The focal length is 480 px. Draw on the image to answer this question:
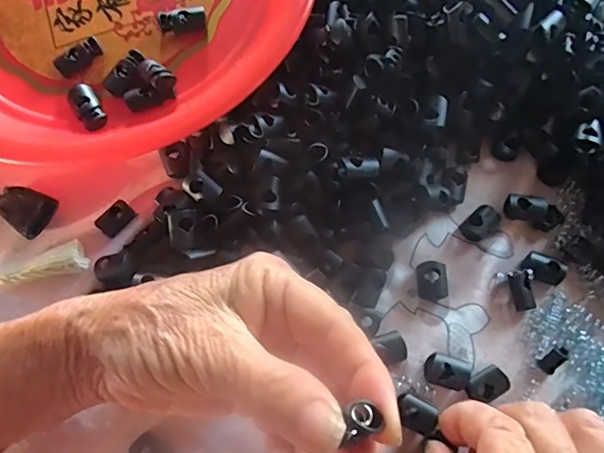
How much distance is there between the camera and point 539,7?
267 mm

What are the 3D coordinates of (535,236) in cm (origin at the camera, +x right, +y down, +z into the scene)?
(13.0, 0.5, 27.0)

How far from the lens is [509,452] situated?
18.5cm

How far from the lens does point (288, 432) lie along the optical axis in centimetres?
15.6

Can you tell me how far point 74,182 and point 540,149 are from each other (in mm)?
268

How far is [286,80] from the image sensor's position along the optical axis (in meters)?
0.278

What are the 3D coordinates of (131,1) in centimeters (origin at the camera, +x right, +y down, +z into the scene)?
(-10.4, -13.8, 29.7)

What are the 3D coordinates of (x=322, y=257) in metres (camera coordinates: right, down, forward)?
(0.011, 0.016, 0.255)

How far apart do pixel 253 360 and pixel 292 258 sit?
0.293ft

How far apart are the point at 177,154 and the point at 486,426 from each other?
0.206 metres

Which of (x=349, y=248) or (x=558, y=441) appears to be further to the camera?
(x=349, y=248)

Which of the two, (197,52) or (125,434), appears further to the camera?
(197,52)

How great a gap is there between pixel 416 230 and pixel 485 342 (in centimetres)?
6.8

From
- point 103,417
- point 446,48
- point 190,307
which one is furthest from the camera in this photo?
point 446,48

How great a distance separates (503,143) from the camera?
0.280 meters

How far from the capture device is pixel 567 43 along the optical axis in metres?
0.265

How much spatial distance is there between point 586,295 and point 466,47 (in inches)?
5.86

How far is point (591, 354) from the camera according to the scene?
24.6cm

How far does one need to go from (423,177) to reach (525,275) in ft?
0.243

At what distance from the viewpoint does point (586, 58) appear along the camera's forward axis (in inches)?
10.51

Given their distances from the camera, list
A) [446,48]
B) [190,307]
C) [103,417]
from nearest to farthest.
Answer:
[190,307] < [103,417] < [446,48]

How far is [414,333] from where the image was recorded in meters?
0.252

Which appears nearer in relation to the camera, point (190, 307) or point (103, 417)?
point (190, 307)
